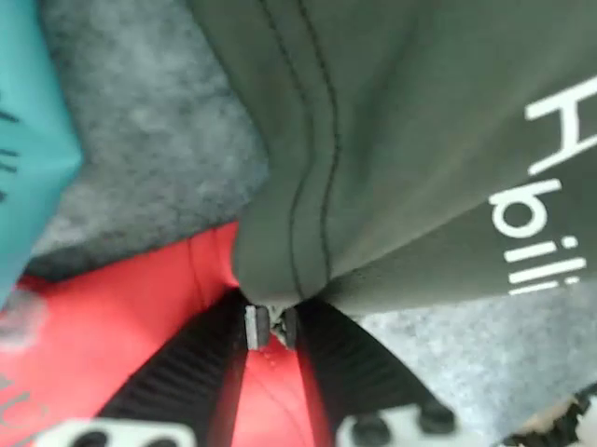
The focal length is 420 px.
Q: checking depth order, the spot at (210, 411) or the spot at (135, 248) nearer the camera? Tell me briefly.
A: Looks like the spot at (210, 411).
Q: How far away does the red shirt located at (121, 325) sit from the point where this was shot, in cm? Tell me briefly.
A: Roughly 11.8 cm from the viewpoint.
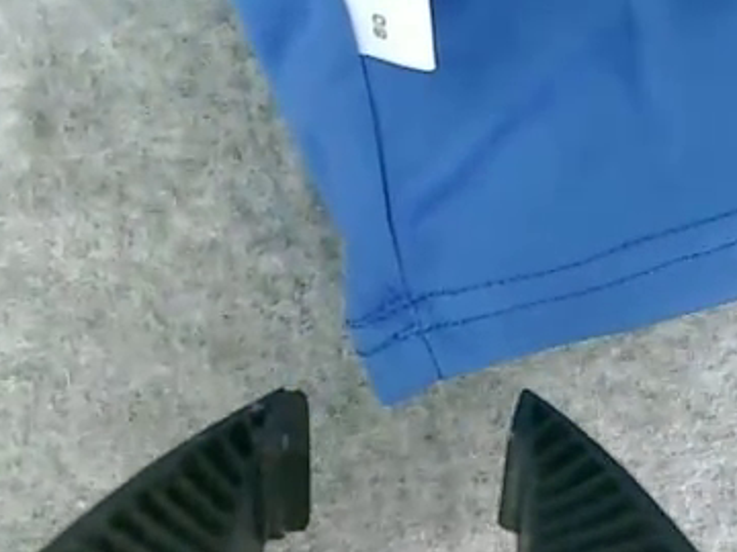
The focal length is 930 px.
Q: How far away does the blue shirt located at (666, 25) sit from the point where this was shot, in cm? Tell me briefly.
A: Roughly 15.9 cm from the viewpoint.
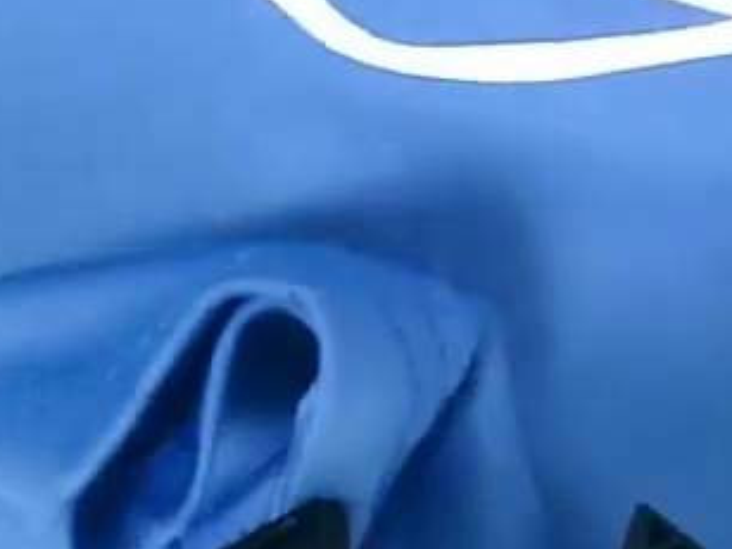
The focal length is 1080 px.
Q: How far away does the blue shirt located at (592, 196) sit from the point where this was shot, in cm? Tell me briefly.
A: Roughly 13.1 cm from the viewpoint.
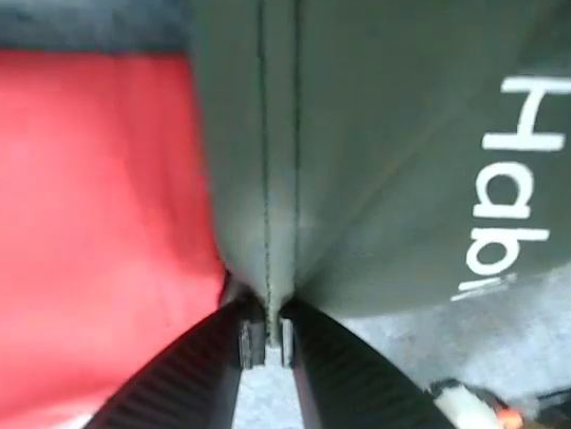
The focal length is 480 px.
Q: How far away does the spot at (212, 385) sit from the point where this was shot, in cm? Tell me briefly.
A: Roughly 9.8 cm from the viewpoint.
